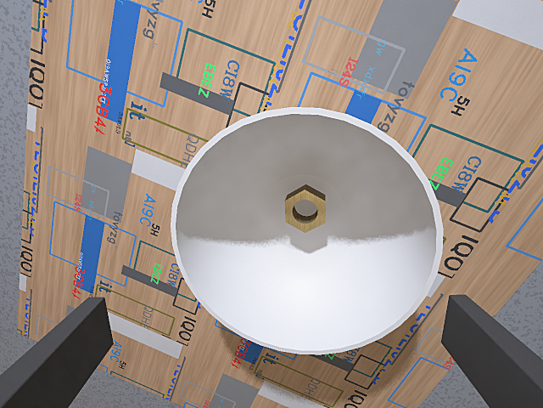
Query: Length of the straight line joining the nut at pixel (302, 219) and pixel (272, 269)?
Result: 4.5 cm.
Query: Tell me the distance from the viewpoint to pixel (428, 287).
Result: 15.3 cm.
Query: checking depth order, the nut at pixel (302, 219) or pixel (87, 222) nearer the camera?
Result: The nut at pixel (302, 219).
